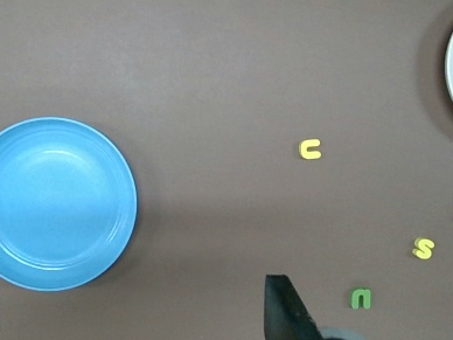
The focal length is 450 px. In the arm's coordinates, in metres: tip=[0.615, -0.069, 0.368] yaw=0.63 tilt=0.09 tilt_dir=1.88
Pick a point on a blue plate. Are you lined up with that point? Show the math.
Blue plate: pixel (49, 193)
Where the gripper would land: (145, 164)
Gap right in the image ~ -0.113 m
Gap up in the image ~ -0.031 m
Image right, in the arm's axes = (cos(yaw), sin(yaw)) = (cos(0.63), sin(0.63)) = (0.808, 0.589)
Image up, in the arm's axes = (-sin(yaw), cos(yaw)) = (-0.589, 0.808)
Move = gap right * image right + gap up * image up = -0.113 * (0.808, 0.589) + (-0.031) * (-0.589, 0.808) = (-0.073, -0.092) m
Target = tip + move = (0.615, -0.069) + (-0.073, -0.092) = (0.542, -0.161) m
Distance to move = sqrt((-0.073)**2 + (-0.092)**2) = 0.117 m
Lined up (within 0.02 m)? 0.117 >= 0.02, so no
